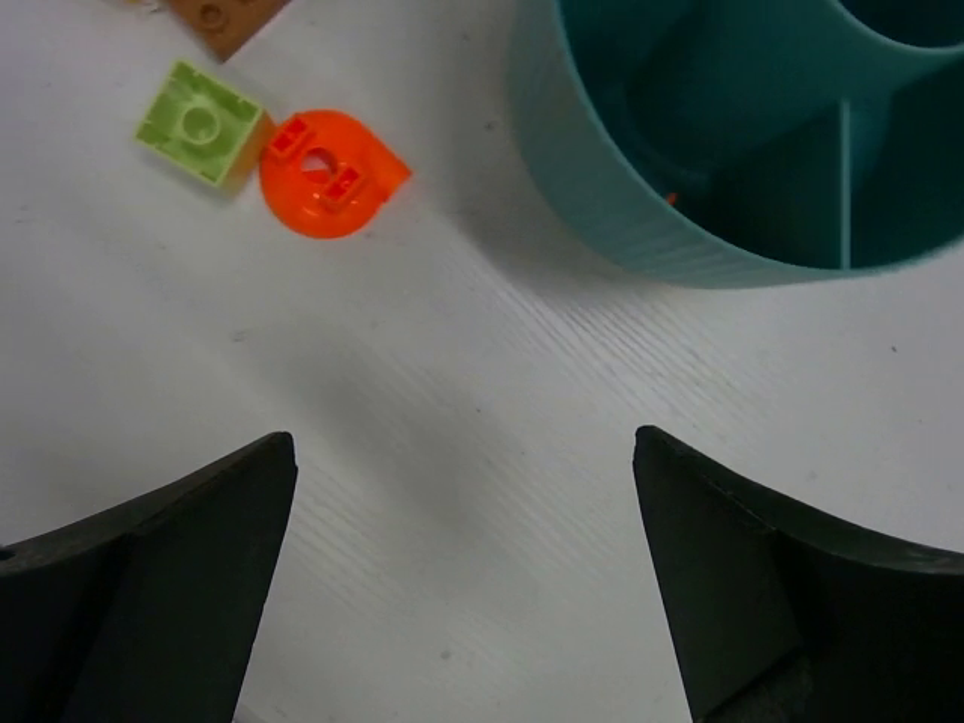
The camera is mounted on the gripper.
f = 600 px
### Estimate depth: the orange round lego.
21.6 centimetres

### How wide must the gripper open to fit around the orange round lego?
4.4 centimetres

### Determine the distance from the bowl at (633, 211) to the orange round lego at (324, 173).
11.9 centimetres

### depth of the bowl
15.3 centimetres

